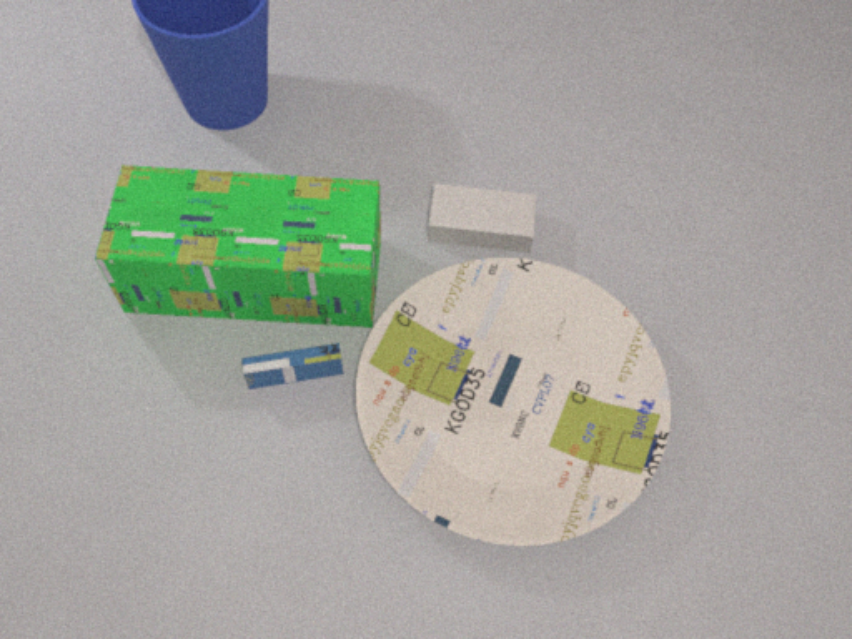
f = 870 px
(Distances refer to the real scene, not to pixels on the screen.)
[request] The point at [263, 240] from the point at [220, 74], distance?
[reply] around 14.0 cm
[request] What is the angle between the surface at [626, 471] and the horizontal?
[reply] around 24°
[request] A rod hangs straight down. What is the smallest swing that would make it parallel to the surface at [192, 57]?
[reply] around 8°
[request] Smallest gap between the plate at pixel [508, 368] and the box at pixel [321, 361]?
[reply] around 1.0 cm
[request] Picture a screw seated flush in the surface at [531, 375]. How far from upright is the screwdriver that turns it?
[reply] around 0°
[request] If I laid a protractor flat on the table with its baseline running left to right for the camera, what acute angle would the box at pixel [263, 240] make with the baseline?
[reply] around 3°
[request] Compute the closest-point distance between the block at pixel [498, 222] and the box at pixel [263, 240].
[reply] around 3.2 cm
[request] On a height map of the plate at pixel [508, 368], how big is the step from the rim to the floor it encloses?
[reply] around 1.6 cm
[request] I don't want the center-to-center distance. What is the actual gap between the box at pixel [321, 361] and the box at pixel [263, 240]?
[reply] around 2.4 cm
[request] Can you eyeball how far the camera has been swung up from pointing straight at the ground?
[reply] around 30°
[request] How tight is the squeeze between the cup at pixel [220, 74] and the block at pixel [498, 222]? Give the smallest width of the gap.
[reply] around 14.5 cm
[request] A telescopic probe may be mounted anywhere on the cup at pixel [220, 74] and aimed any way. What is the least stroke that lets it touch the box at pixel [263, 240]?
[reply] around 7.9 cm
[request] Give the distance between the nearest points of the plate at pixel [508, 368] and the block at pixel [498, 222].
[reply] around 1.7 cm
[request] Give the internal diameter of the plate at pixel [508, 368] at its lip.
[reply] around 18.5 cm
